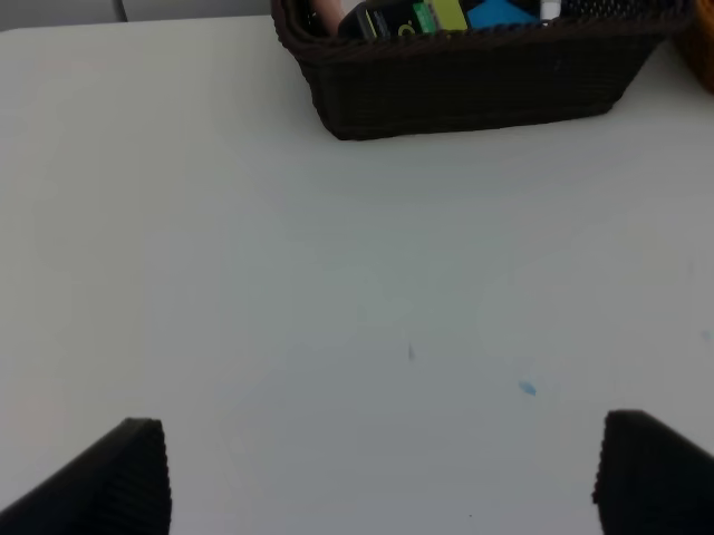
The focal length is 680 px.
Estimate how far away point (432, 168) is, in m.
0.530
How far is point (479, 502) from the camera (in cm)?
36.6
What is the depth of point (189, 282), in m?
0.461
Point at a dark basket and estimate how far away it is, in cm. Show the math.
Position in the image: (502, 77)
Edge pixels: (301, 69), (638, 69)
Apparent size = 638 - 301 = 337 px
Actual size: about 25.1 cm
Distance from the camera = focal length * actual size / apparent size = 680 * 25.1 / 337 = 50.6 cm
